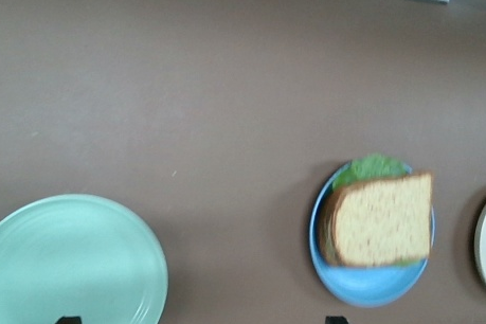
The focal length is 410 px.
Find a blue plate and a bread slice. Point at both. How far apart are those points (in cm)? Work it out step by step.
Blue plate: at (356, 286), depth ~ 55.3 cm
Bread slice: at (374, 222), depth ~ 49.7 cm
Offset in the image plane ~ 9.3 cm
Depth offset = 55.3 - 49.7 = 5.6 cm
Straight-line distance = sqrt(offset in the image plane**2 + depth offset**2) = sqrt(9.3**2 + 5.6**2) = 10.9 cm
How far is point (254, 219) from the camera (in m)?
0.518
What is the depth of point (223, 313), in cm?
50.7
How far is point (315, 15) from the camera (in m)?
0.539
